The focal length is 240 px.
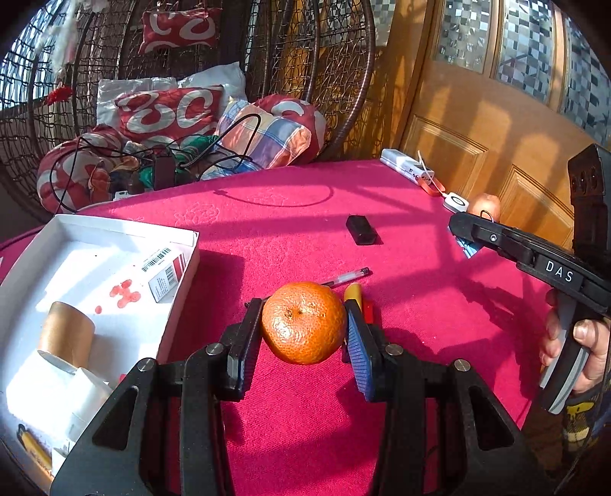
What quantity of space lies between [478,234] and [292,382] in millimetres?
179

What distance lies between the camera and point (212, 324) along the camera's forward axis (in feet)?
0.615

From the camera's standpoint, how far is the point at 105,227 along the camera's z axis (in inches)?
8.08

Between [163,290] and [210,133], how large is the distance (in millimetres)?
611

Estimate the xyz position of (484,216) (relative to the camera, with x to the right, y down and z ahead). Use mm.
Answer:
(378, -70, 379)

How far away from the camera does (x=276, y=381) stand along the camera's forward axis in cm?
16.0

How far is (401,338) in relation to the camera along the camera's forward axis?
0.667 feet

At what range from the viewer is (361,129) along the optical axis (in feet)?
2.166

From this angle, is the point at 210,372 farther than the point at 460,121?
No

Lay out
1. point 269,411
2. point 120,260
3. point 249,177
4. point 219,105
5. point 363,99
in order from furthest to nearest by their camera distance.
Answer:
point 219,105 > point 363,99 > point 249,177 > point 120,260 > point 269,411

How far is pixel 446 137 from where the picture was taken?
479mm

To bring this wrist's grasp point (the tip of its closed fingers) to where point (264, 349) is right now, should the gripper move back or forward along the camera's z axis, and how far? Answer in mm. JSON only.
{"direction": "forward", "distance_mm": 48}

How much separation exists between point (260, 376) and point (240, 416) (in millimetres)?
38

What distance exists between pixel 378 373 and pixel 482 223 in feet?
0.468

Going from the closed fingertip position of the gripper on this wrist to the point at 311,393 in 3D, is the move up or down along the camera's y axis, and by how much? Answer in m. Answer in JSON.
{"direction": "down", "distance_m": 0.076}

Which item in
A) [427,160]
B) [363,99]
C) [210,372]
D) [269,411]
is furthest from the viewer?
[427,160]

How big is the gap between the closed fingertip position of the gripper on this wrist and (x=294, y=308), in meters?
0.031

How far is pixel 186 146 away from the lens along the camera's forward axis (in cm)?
52.1

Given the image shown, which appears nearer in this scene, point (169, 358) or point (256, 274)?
point (169, 358)

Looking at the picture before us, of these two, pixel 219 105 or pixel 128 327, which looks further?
pixel 219 105

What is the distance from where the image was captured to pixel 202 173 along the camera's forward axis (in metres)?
0.457

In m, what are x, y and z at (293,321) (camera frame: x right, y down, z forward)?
(-0.004, 0.031, 0.097)

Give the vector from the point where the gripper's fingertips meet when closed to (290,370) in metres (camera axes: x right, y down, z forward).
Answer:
(-0.009, 0.061, 0.039)

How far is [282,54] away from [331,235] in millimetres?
749

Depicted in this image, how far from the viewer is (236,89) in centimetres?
66.0

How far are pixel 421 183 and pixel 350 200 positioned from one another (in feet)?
0.774

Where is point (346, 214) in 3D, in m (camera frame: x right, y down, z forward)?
(0.068, -0.055, 0.355)
